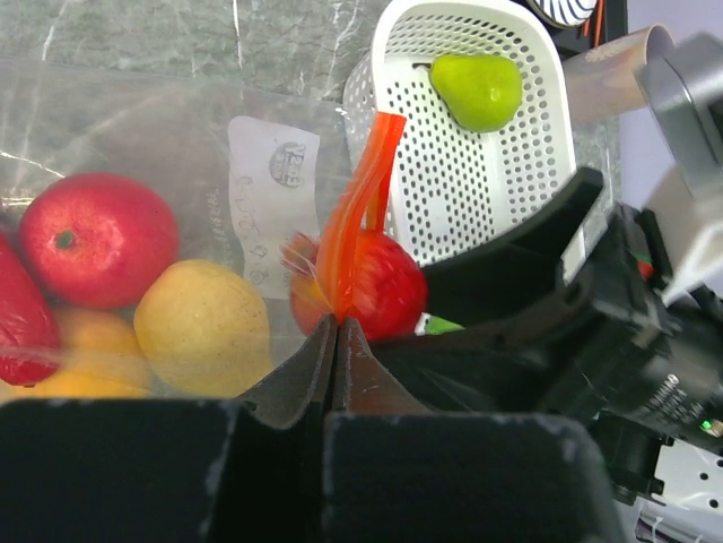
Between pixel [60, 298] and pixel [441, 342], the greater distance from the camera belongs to pixel [60, 298].
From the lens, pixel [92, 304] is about 234 millimetres away.
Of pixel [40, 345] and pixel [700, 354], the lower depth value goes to pixel [700, 354].
